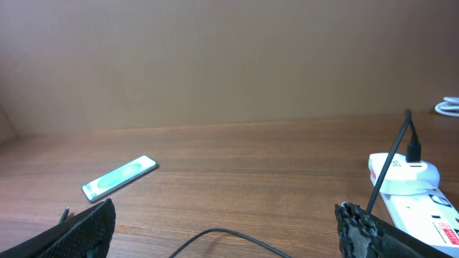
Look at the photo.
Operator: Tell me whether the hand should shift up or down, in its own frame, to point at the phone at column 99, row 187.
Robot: down
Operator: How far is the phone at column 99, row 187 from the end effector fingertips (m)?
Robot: approximately 0.449 m
